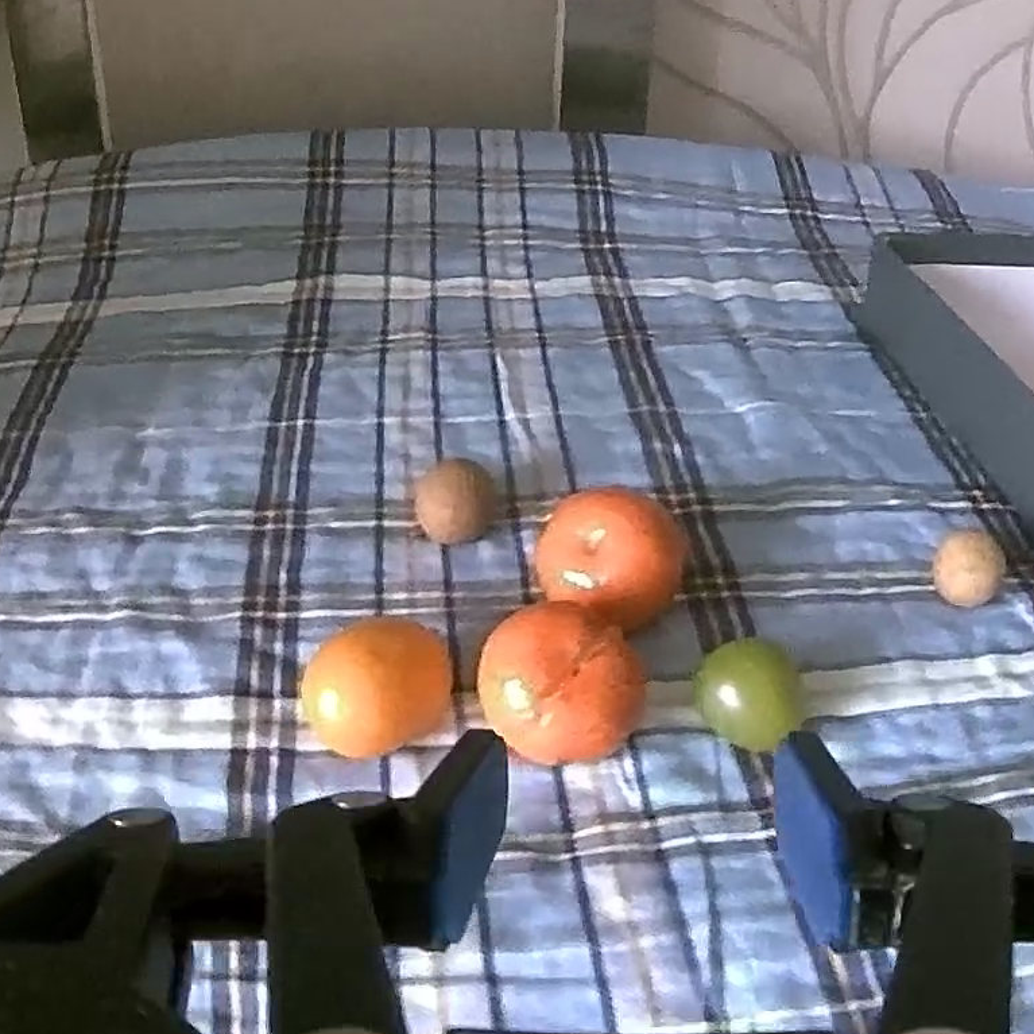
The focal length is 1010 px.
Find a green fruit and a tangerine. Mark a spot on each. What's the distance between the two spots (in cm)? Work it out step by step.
Green fruit: pixel (752, 698), depth ≈ 24.1 cm
Tangerine: pixel (611, 546), depth ≈ 26.0 cm
Difference in the image plane ≈ 5.0 cm
Depth difference = 26.0 - 24.1 = 1.9 cm
Total distance = √(difference in the image plane² + depth difference²) = √(5.0² + 1.9²) = 5.3 cm
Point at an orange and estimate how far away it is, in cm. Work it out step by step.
Pixel: (378, 681)
Opposite edges: (304, 720), (447, 649)
Apparent size = √((447 - 304)² + (720 - 649)²) = 160 px
Real size ≈ 3.9 cm
Distance = focal length × real size / apparent size = 1010 × 3.9 / 160 = 24.6 cm
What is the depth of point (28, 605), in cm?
26.1
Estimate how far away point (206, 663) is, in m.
0.254
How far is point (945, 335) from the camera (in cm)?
35.4
